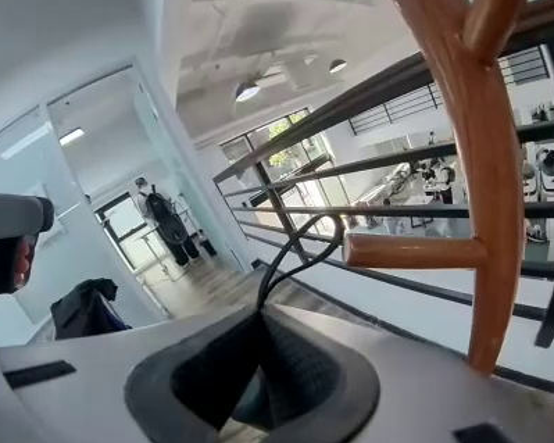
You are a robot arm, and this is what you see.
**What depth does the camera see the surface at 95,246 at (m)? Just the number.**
1.438

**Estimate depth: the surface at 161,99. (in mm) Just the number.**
1573

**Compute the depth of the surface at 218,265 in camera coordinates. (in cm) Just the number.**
269.8

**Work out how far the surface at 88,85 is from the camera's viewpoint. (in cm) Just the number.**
124.6

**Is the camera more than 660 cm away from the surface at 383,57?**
No

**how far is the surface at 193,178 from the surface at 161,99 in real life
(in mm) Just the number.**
816

